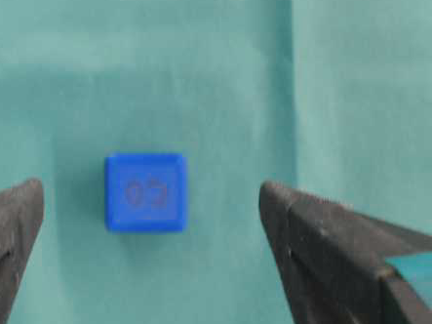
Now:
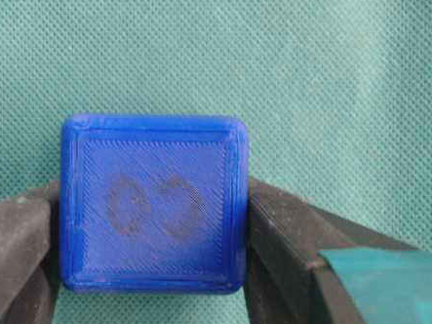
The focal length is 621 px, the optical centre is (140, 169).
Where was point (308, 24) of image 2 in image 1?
[227, 106]
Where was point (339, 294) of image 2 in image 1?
on the gripper
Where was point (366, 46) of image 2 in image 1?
[255, 115]
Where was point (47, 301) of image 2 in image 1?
moved
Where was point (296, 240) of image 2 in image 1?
on the gripper
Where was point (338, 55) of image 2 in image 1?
[242, 120]
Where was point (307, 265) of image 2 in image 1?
on the gripper
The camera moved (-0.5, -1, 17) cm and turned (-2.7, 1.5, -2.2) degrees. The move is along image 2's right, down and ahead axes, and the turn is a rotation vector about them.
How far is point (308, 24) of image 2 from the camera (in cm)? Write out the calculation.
Same point in image 1: (227, 106)
Lens distortion: small
Without the rotation = (227, 106) rotated by (2.7, -1.5, 2.2) degrees = (214, 80)
Disparity in x = 214 - 308 = -94 px
Pixels from centre = 214 - 140 = 74 px
Depth = (focal length * move right - pixels from centre * move ahead) / disparity = (621 * (-0.5) - 74 * 17) / (-94) = (-310.5 - 1258) / (-94) = -1568.5 / (-94) = 16.7 cm
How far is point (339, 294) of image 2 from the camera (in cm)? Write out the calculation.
Same point in image 1: it moves with the camera, so can't triangulate
Estimated depth: about 9.3 cm
